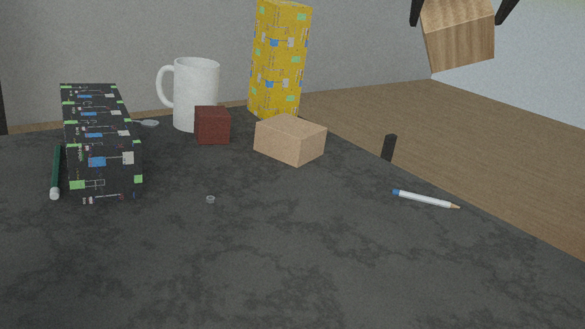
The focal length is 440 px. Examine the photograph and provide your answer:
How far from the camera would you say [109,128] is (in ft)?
1.647

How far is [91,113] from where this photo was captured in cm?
53.7

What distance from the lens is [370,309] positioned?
396 millimetres

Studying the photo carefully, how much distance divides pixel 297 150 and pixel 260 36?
24.7 cm

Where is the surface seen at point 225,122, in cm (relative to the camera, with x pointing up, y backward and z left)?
(6.3, -66.0, 9.9)

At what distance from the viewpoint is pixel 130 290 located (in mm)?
378

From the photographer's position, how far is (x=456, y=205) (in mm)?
584

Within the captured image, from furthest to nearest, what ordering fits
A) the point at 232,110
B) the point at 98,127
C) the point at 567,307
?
the point at 232,110 → the point at 98,127 → the point at 567,307

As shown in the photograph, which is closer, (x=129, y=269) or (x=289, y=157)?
(x=129, y=269)

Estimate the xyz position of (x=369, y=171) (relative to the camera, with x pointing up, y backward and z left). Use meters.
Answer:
(-0.010, -0.660, -0.115)

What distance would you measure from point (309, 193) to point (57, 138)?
0.360 metres

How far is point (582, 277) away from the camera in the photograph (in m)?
0.486

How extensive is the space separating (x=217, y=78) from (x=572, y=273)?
53.5cm

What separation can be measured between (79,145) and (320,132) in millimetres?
332

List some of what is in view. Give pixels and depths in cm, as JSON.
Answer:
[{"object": "mug", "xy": [190, 88], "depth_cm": 67.1}, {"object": "box", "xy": [100, 145], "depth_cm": 46.2}, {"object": "block", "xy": [211, 125], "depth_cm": 65.5}, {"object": "pencil", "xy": [56, 173], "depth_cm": 51.7}]

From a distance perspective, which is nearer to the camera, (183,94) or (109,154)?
(109,154)

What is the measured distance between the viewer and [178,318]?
357mm

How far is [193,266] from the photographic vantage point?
1.364 feet
